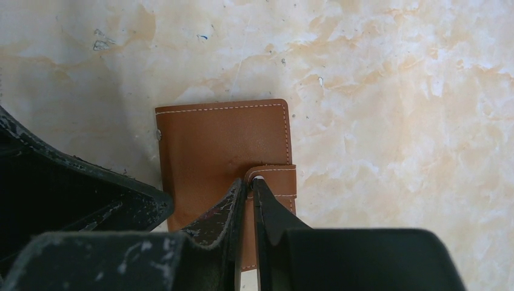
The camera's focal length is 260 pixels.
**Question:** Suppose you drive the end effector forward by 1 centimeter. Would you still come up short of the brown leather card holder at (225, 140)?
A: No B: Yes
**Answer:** B

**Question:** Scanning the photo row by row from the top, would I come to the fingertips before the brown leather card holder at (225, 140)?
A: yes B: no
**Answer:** B

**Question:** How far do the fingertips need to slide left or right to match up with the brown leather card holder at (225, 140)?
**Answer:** Left by 1.5 centimeters.

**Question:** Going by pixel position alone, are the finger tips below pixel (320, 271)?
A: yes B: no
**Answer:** B

